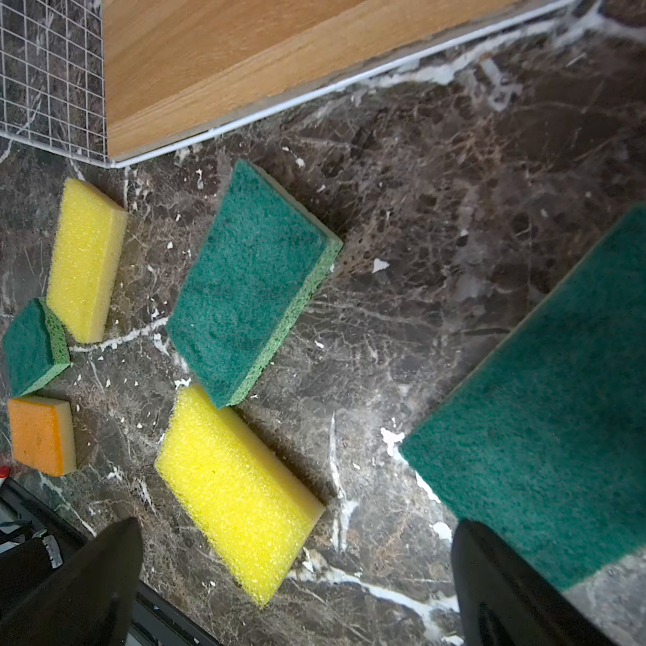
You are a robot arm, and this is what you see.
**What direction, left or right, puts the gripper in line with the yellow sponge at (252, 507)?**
Left

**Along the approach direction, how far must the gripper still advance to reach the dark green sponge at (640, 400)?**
2.9 cm

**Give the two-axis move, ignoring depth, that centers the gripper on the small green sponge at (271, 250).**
0.9 cm left, 3.9 cm up

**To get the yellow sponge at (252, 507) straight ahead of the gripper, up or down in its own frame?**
Down

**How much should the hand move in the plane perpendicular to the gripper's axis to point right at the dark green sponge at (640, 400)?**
10.9 cm right, 2.0 cm up

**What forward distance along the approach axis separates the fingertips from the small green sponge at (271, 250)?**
12.6 cm

